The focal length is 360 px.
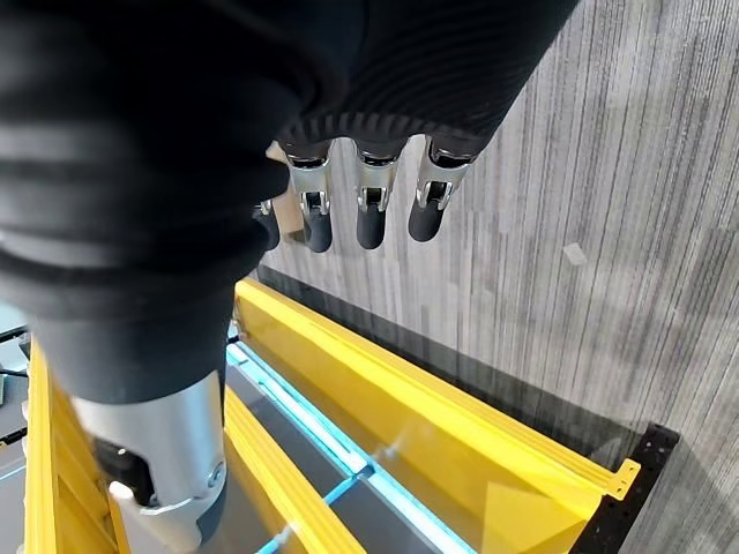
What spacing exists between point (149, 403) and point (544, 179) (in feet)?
2.107

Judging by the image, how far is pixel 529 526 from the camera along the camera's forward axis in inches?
25.21

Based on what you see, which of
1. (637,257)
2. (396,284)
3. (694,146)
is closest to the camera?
(694,146)

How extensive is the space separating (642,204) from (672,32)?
0.658ft

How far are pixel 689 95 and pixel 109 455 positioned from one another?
2.045 ft

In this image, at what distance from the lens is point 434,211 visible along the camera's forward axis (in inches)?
6.34

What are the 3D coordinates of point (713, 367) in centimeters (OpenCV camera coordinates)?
(50.3, 10.2, 50.4)

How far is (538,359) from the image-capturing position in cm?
70.9

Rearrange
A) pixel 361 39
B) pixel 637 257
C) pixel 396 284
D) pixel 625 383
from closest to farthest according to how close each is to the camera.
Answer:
pixel 361 39 → pixel 637 257 → pixel 625 383 → pixel 396 284

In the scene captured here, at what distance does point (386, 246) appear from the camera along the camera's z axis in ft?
2.966

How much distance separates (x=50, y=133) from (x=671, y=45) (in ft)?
2.014

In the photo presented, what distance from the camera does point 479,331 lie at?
31.12 inches

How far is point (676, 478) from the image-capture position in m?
0.597

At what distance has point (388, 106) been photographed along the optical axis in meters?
0.074

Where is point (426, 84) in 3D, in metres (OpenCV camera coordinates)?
(0.014, -0.040, 0.070)

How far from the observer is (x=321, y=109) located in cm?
6.5

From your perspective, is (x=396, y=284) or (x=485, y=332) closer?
(x=485, y=332)

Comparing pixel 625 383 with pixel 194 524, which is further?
pixel 625 383

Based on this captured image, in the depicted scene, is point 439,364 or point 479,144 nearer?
point 479,144

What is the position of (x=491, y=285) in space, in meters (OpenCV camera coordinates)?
(0.276, -0.018, 0.723)

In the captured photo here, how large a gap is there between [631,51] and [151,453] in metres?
0.626

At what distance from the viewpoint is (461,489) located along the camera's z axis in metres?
0.759
